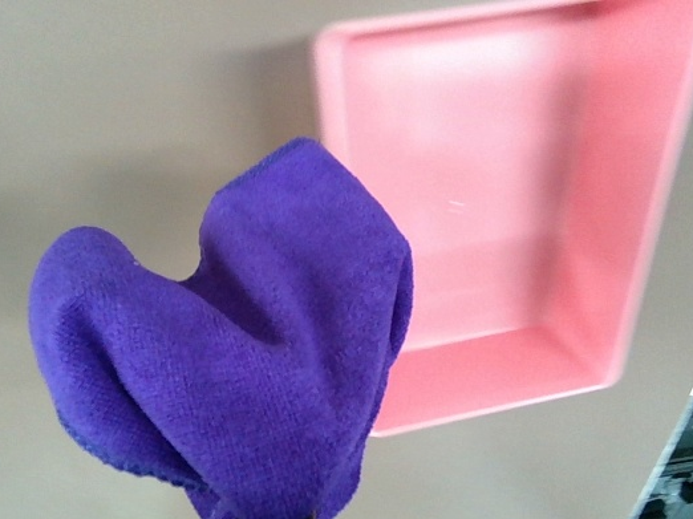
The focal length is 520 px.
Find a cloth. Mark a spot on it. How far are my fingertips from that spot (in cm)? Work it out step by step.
Where the fingertips would meet: pixel (284, 507), depth ≈ 16.4 cm
Cloth: pixel (230, 384), depth ≈ 12.9 cm
Forward = object depth - fingertip depth = 12.9 - 16.4 = -3.5 cm
Right of the fingertips ≈ -1.1 cm
Down from the fingertips ≈ -4.4 cm
Total distance = √(forward² + right² + down²) = √((-3.5)² + (-1.1)² + (-4.4)²) = 5.7 cm
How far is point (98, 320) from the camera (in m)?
0.125
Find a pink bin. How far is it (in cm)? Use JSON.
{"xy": [514, 129], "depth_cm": 43.4}
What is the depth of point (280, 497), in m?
0.126
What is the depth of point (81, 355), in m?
0.126
